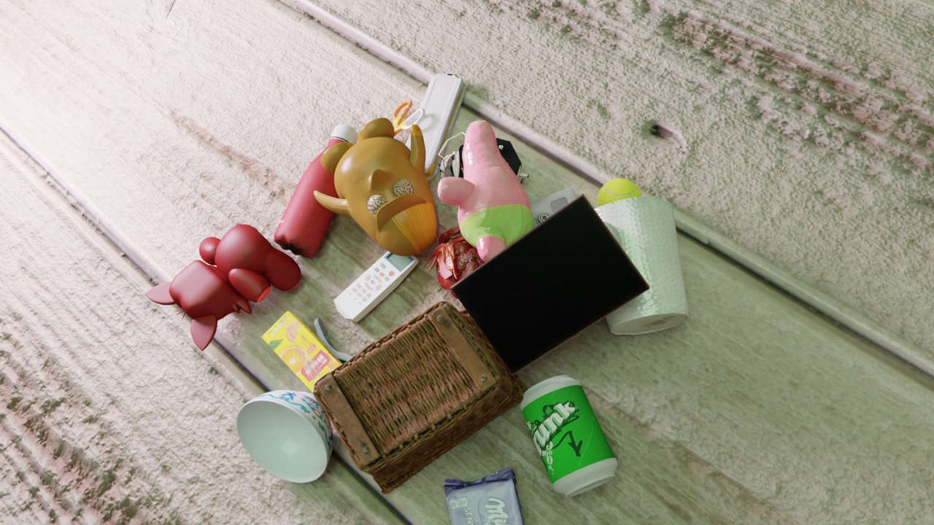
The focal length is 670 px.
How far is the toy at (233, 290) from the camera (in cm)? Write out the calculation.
Edges: (195, 344), (290, 256)
Real size across the line of sight ≈ 20.4 cm
Size in the image = √((290 − 195)² + (344 − 256)²) = 129 px
Depth = focal length × real size / size in the image = 670 × 20.4 / 129 = 106.0 cm
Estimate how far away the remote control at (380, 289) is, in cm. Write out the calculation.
Edges: (344, 318), (414, 255)
Real size across the line of sight ≈ 14.7 cm
Size in the image = √((414 − 344)² + (318 − 255)²) = 94 px
Depth = focal length × real size / size in the image = 670 × 14.7 / 94 = 104.8 cm
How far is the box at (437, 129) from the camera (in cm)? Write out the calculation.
Edges: (459, 77), (426, 175)
Real size across the line of sight ≈ 17.7 cm
Size in the image = √((459 − 426)² + (175 − 77)²) = 103 px
Depth = focal length × real size / size in the image = 670 × 17.7 / 103 = 115.1 cm
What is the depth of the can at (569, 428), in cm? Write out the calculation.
Edges: (544, 380), (591, 489)
Real size across the line of sight ≈ 15.6 cm
Size in the image = √((591 − 544)² + (489 − 380)²) = 119 px
Depth = focal length × real size / size in the image = 670 × 15.6 / 119 = 87.8 cm
